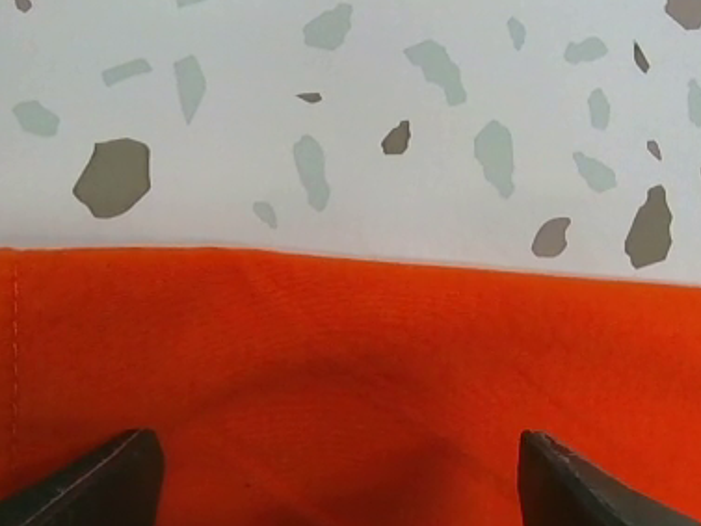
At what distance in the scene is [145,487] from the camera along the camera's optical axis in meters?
0.136

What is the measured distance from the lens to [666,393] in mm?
186

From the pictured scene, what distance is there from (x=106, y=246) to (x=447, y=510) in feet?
0.322

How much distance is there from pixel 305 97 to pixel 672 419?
12.6 cm

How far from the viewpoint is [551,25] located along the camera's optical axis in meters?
0.201

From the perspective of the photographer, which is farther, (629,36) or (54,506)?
(629,36)

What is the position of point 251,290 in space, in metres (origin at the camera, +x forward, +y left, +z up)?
(0.160, 0.021, -0.006)

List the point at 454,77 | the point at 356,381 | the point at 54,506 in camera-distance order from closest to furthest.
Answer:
the point at 54,506, the point at 356,381, the point at 454,77

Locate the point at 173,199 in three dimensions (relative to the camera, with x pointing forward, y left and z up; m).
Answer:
(0.163, 0.039, 0.014)

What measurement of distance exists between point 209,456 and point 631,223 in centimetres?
12.7

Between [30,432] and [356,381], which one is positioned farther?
[356,381]

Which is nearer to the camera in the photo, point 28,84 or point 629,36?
point 28,84

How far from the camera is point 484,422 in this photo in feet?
0.568

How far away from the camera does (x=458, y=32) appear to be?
0.629 feet

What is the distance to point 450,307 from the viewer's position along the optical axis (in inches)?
6.77

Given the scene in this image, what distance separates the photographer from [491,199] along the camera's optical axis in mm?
186

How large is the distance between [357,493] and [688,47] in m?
0.160

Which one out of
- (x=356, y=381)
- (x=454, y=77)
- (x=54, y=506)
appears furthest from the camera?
(x=454, y=77)

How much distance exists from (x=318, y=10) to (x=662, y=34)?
103 mm

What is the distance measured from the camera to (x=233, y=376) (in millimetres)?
157

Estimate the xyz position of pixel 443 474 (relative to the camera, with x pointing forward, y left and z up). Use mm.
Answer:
(169, -22, -51)

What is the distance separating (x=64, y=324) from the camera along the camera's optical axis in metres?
0.148

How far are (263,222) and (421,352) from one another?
4.7 centimetres
